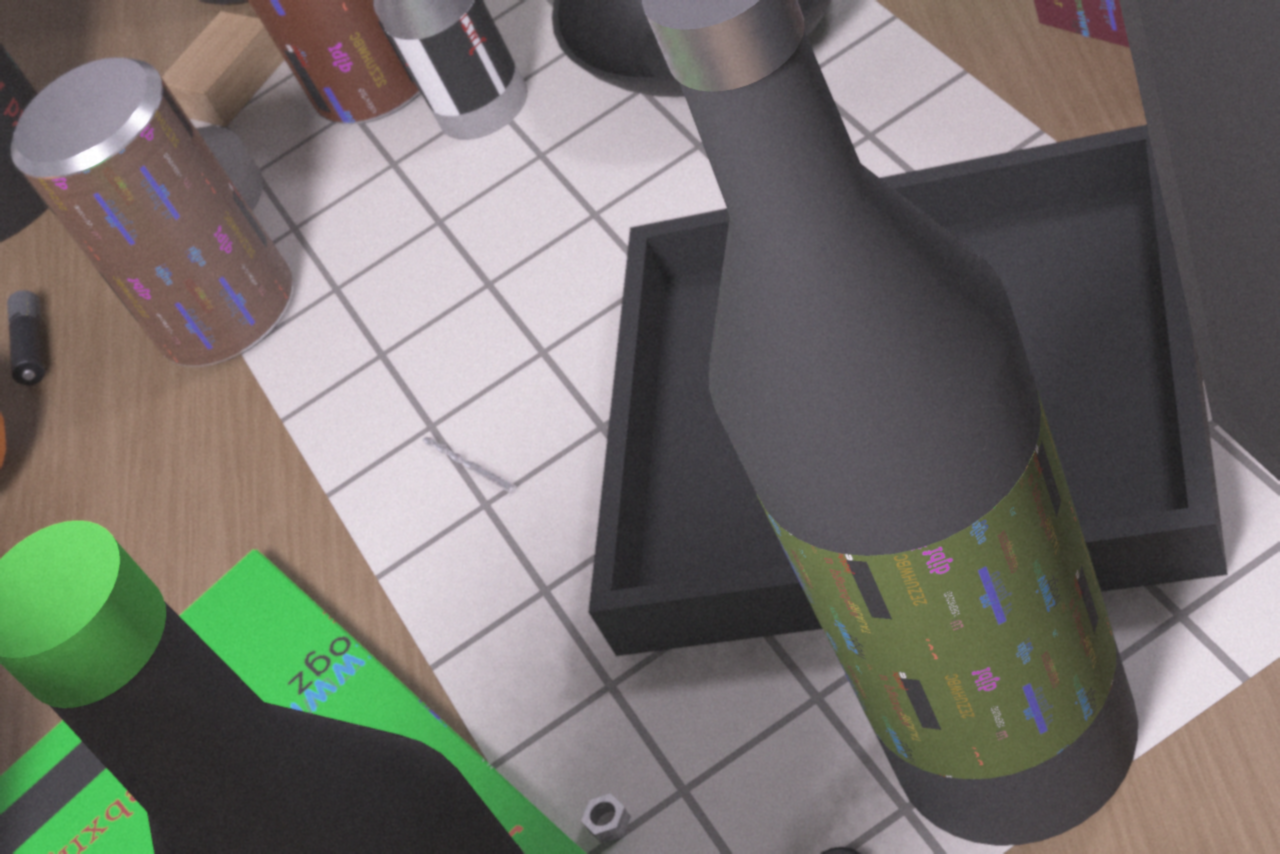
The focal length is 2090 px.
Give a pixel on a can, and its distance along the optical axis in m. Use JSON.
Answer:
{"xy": [153, 210], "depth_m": 0.817}

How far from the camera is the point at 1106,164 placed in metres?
0.754

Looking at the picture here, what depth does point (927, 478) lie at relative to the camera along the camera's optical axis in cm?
49.1

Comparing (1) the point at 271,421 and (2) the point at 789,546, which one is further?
(1) the point at 271,421

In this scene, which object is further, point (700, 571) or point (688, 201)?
point (688, 201)

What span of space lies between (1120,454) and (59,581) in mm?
409

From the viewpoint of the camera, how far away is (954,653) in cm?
54.2

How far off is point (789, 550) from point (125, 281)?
1.319 feet

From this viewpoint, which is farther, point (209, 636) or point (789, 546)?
point (209, 636)

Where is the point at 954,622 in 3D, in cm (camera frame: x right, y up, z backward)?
(8.0, -5.0, -53.2)

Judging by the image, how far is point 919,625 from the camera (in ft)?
1.748

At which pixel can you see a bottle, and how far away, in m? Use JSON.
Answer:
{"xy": [899, 449], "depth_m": 0.482}

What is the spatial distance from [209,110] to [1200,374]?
50.6 centimetres

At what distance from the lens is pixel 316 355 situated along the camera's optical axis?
0.865 metres

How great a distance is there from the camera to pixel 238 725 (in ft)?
1.334

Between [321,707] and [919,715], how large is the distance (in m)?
0.247

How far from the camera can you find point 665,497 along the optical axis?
0.746 meters

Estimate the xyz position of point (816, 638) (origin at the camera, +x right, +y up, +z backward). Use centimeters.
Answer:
(5.8, -7.0, -68.9)

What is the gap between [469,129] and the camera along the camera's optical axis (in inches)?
36.07
